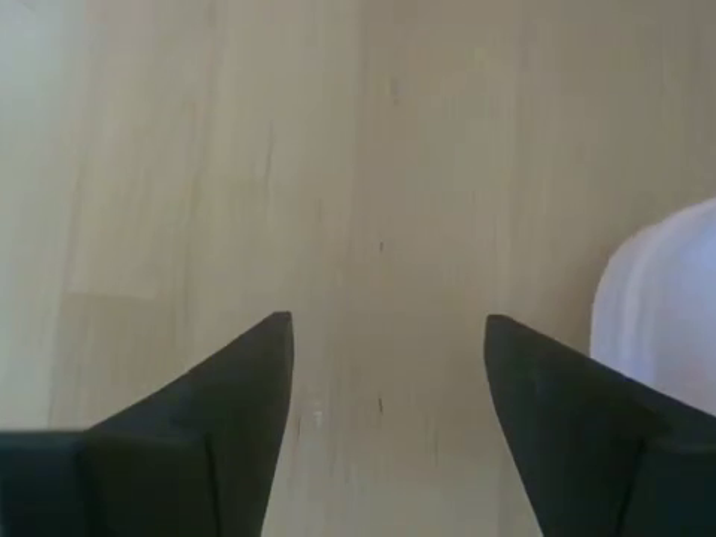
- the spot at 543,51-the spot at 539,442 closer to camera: The spot at 539,442.
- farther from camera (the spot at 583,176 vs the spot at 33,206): The spot at 33,206.
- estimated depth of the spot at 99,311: 0.157 m.
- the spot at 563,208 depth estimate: 0.138 m.
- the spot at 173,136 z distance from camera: 0.159 m.
